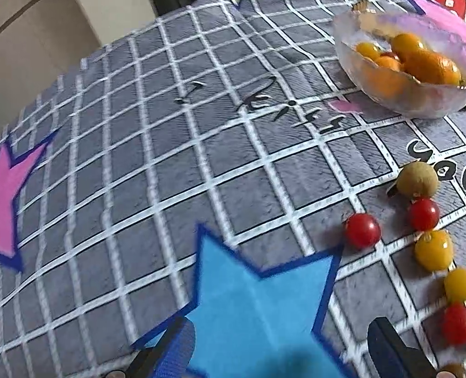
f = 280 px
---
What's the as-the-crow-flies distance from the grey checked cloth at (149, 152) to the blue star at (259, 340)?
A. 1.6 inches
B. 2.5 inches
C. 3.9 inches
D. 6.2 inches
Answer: D. 6.2 inches
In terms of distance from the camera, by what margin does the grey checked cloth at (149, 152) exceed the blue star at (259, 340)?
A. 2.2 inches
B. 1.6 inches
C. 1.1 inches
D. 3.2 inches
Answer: D. 3.2 inches
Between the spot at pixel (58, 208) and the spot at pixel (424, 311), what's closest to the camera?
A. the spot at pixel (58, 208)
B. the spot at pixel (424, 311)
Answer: B. the spot at pixel (424, 311)
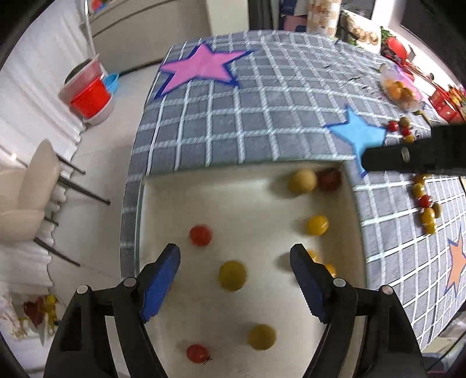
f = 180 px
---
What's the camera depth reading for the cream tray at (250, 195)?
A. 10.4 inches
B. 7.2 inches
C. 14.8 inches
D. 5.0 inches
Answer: B. 7.2 inches
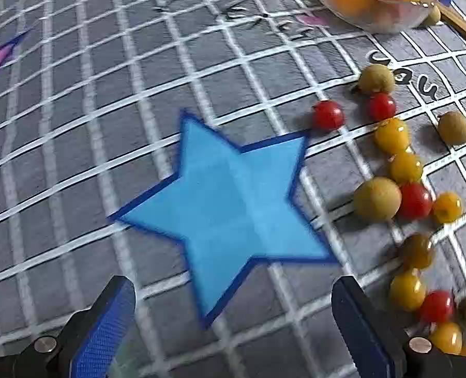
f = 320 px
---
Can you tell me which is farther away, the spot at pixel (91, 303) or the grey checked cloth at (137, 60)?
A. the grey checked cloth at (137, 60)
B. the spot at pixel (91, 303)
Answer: A. the grey checked cloth at (137, 60)
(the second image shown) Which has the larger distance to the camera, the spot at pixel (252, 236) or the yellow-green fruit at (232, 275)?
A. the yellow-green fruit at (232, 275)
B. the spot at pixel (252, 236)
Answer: B. the spot at pixel (252, 236)
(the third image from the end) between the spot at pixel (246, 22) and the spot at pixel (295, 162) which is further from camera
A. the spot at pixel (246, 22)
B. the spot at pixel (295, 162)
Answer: A. the spot at pixel (246, 22)
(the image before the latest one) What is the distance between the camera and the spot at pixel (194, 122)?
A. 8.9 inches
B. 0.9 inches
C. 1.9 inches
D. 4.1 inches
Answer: A. 8.9 inches
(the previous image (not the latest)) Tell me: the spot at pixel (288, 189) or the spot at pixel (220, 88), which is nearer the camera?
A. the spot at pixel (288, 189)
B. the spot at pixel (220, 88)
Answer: A. the spot at pixel (288, 189)
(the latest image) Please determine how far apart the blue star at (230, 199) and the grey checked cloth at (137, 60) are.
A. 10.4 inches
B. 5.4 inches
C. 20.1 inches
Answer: B. 5.4 inches
